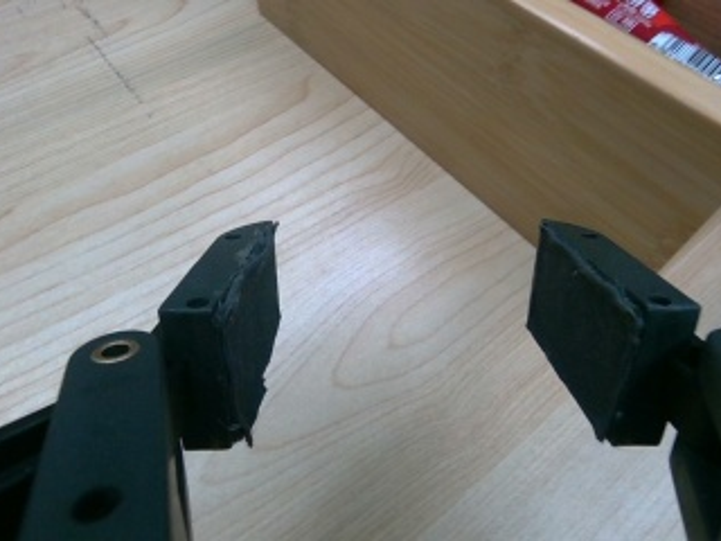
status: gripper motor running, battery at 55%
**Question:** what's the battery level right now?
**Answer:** 55%

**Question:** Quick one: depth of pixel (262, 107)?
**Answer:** Around 217 millimeters.

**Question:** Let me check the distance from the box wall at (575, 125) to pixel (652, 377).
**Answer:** 85 millimeters

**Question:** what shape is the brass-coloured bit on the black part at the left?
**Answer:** it's a round ring with a hole in the middle.

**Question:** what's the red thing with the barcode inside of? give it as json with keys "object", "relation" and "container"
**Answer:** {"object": "red thing with a barcode", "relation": "in", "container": "wooden box"}

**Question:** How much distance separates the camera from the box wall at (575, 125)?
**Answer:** Close to 135 millimeters.

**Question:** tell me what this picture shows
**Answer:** two black gripper fingers are held open over a light wood-grain surface, with part of a wooden box holding a red package at the top right.

